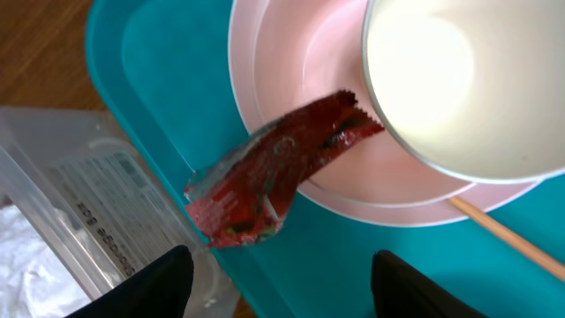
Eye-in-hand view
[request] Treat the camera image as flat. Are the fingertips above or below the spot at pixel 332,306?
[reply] In the camera image, the fingertips are above the spot at pixel 332,306.
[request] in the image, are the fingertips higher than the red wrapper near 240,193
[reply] No.
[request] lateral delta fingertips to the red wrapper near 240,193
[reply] Roughly 2.0 centimeters left.
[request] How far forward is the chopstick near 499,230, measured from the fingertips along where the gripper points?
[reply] Approx. 4.0 centimeters.
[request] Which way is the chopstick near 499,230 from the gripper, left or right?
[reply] Right, that's it.
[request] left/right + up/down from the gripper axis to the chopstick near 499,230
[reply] Go 10.7 centimeters right and 2.0 centimeters down.
